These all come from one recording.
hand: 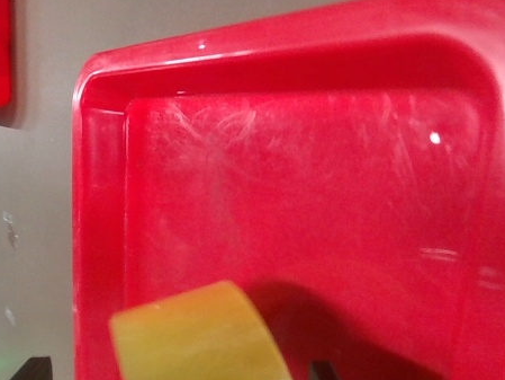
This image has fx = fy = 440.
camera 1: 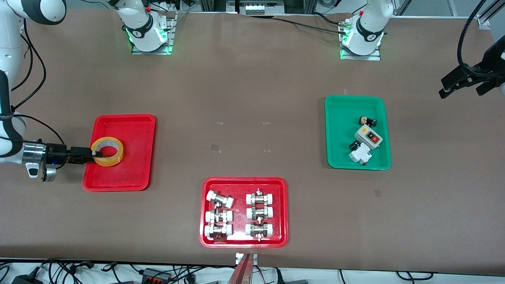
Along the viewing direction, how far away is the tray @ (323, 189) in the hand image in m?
0.181 m

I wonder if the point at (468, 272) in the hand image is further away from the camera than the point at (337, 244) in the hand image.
No

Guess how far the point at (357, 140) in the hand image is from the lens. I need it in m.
0.169 m

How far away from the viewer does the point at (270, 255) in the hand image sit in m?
0.204 m

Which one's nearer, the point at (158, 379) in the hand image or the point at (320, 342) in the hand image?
The point at (158, 379) in the hand image

